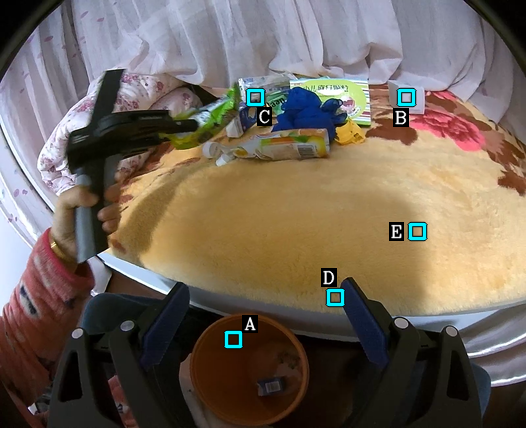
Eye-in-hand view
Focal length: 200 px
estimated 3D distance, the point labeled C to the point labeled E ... 13.3 inches
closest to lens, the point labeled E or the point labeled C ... the point labeled E
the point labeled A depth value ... 17.0 inches
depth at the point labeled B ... 10.0 inches
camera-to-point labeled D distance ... 5.6 inches
